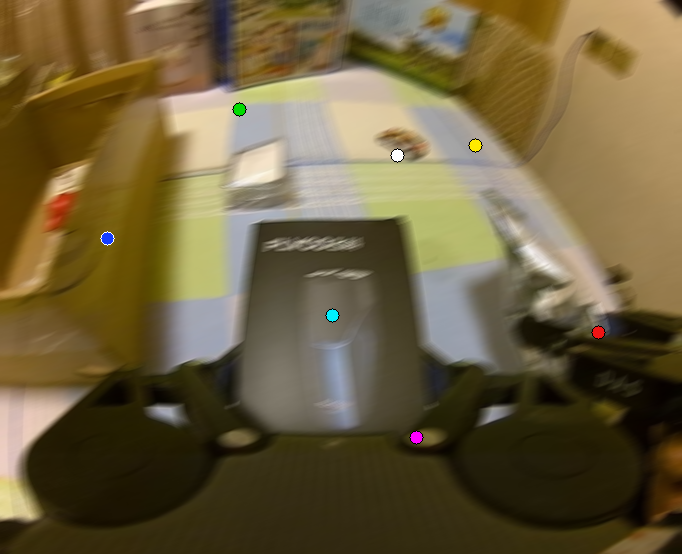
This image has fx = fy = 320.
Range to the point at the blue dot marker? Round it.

The point at the blue dot marker sits 17 cm from the camera.

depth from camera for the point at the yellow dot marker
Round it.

The z-distance from the camera to the point at the yellow dot marker is 46 cm.

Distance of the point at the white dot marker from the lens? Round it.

From where the picture was taken, the point at the white dot marker is about 41 cm away.

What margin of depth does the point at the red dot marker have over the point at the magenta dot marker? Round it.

With the point at the magenta dot marker set to zero depth, the point at the red dot marker sits at 7 cm.

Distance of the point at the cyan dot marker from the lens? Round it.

The camera is separated from the point at the cyan dot marker by 12 cm.

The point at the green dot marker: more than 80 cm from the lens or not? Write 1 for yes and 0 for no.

0

